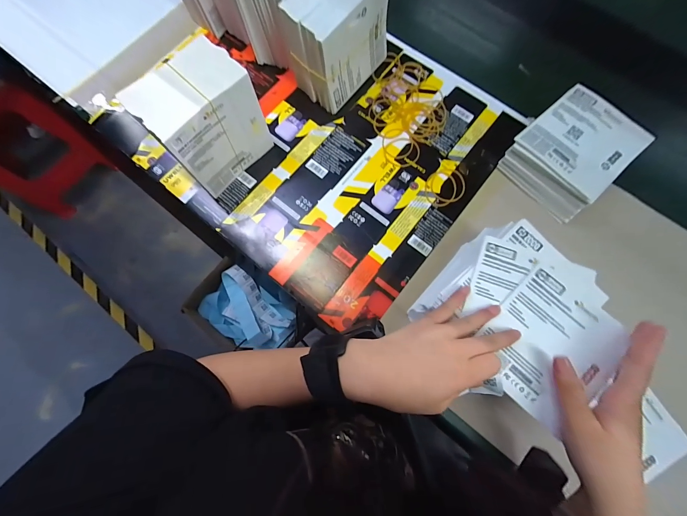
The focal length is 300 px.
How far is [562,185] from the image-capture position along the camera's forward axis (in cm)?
35.1

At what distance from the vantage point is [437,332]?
24.3cm

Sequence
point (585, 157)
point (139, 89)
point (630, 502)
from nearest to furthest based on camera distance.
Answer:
1. point (630, 502)
2. point (139, 89)
3. point (585, 157)

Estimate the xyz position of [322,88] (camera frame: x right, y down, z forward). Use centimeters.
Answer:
(-2.8, -22.7, 39.6)

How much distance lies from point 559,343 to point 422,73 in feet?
1.326

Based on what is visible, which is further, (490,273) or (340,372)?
(490,273)

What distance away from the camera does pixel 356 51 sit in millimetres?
385

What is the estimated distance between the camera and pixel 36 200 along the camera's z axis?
1.143m

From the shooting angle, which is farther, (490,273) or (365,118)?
(365,118)

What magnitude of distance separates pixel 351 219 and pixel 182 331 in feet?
3.223

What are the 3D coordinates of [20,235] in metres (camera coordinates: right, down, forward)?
(-1.518, -0.104, 1.391)

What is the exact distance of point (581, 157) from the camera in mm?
354

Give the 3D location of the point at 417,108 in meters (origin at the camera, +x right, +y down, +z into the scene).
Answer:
(0.108, -0.217, 0.430)

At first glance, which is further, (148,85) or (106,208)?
(106,208)

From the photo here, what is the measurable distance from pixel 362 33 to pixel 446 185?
0.219 meters

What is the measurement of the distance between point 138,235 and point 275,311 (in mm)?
800

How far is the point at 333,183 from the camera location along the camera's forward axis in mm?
407

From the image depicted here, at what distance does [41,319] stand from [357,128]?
1789 mm

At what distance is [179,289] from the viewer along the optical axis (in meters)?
1.128

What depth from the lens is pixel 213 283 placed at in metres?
0.784

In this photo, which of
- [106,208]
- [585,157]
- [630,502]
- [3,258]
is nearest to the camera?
[630,502]

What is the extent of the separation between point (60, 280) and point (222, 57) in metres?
1.694

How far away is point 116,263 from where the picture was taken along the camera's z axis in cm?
119.0
